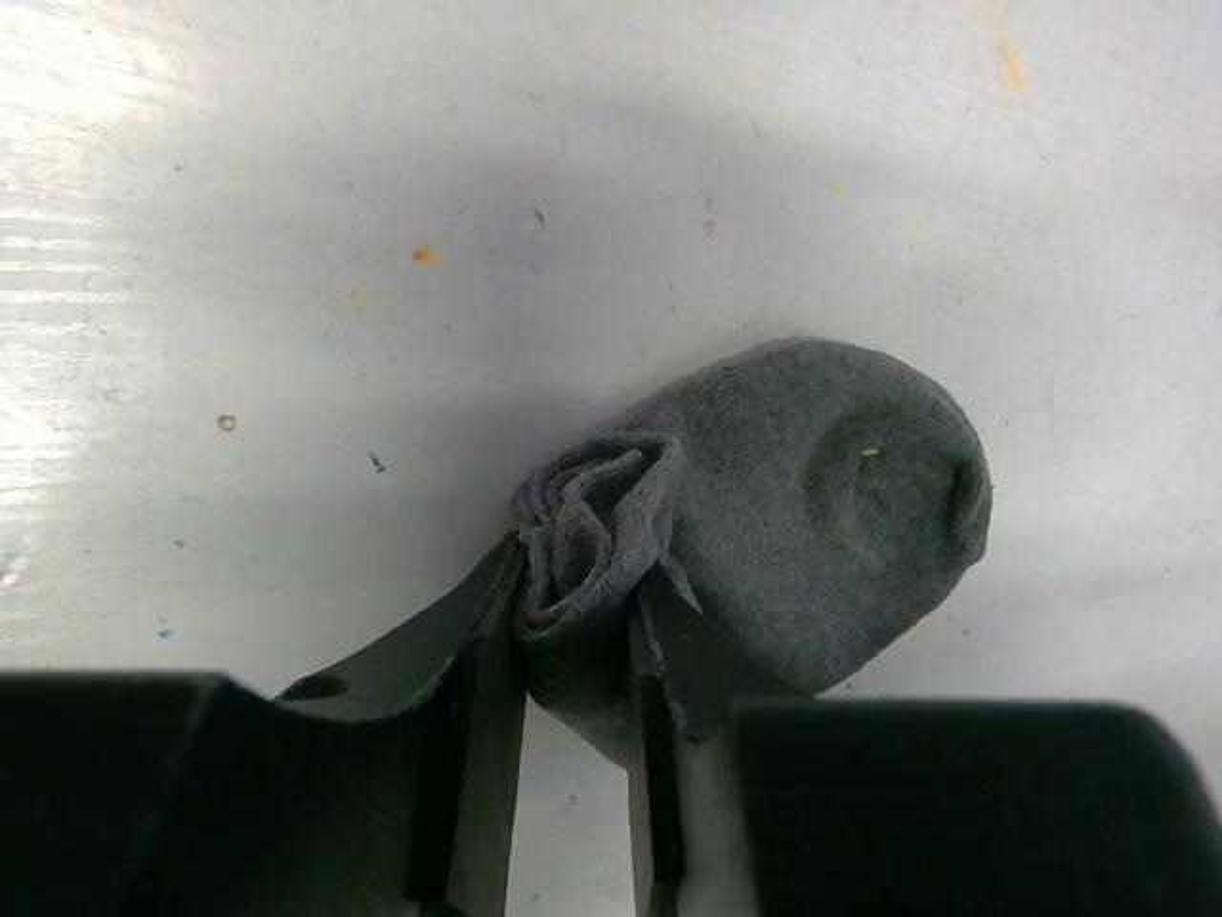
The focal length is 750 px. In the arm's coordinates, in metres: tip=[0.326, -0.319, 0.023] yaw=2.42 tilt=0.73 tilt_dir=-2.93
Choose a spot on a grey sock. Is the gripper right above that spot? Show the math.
Grey sock: pixel (804, 482)
Where the gripper would land: (555, 531)
Gap right in the image ≈ 0.056 m
Gap up in the image ≈ 0.006 m
Image right, in the arm's axes = (cos(yaw), sin(yaw)) = (cos(2.42), sin(2.42)) = (-0.751, 0.661)
Image up, in the arm's axes = (-sin(yaw), cos(yaw)) = (-0.661, -0.751)
Move = gap right × image right + gap up × image up = 0.056 × (-0.751, 0.661) + 0.006 × (-0.661, -0.751) = (-0.046, 0.033) m
Goal = tip + move = (0.326, -0.319) + (-0.046, 0.033) = (0.280, -0.286) m
Length of the move = √((-0.046)² + 0.033²) = 0.057 m
Lined up (within 0.02 m)? 0.057 ≥ 0.02, so no
